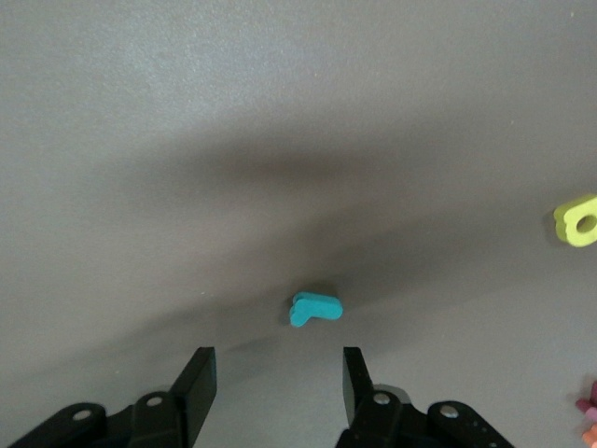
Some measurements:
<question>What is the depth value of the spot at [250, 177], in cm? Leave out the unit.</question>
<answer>16.7</answer>
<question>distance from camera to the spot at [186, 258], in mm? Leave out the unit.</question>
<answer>174</answer>
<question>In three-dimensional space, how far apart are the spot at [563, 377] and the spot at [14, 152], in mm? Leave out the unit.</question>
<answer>326</answer>
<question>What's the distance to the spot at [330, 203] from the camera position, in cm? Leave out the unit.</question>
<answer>17.6</answer>
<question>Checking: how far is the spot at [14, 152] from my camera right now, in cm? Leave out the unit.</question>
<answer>15.1</answer>
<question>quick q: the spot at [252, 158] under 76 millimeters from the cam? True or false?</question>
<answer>false</answer>
